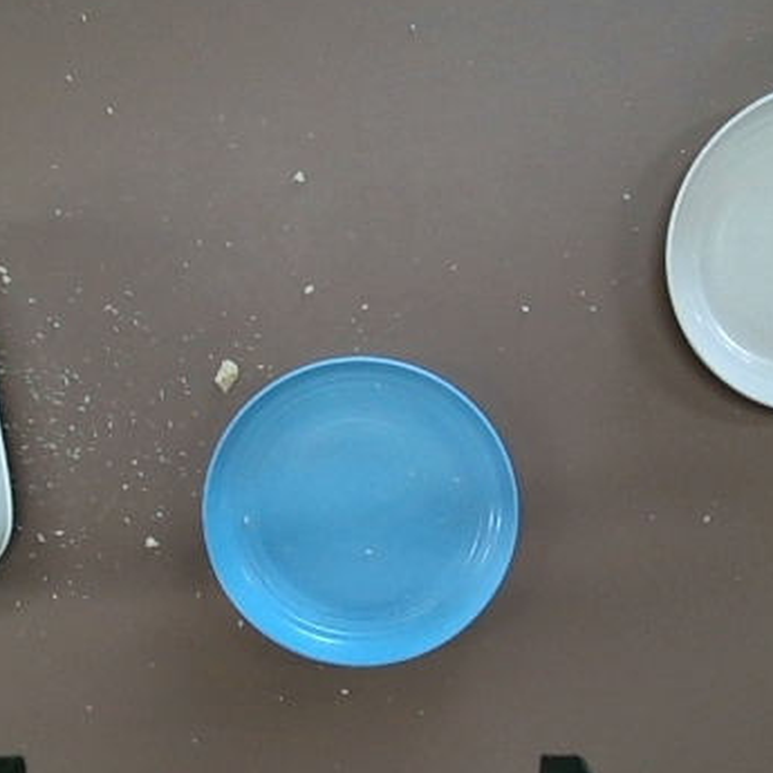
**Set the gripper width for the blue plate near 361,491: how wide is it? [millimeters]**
I'd say 197 millimeters.

